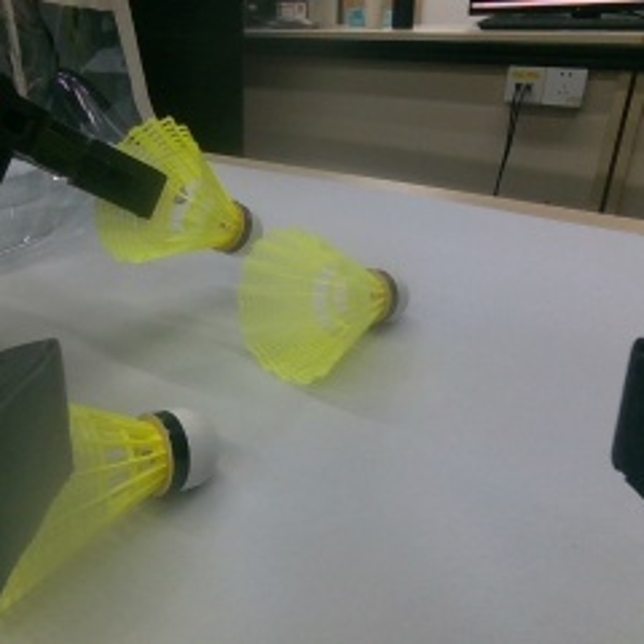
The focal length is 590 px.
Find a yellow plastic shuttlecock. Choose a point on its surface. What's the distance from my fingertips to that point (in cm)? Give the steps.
Where the fingertips would meet: pixel (335, 355), depth: about 11.2 cm
Yellow plastic shuttlecock: pixel (315, 299), depth: about 26.5 cm
Ahead = object depth - fingertip depth = 26.5 - 11.2 = 15.3 cm
Right of the fingertips: about 0.3 cm
Down from the fingertips: about -1.6 cm
Distance = sqrt(ahead^2 + right^2 + down^2) = sqrt(15.3^2 + 0.3^2 + (-1.6)^2) = 15.4 cm
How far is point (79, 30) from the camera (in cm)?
37.5
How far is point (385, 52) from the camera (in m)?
1.478
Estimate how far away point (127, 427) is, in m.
0.175
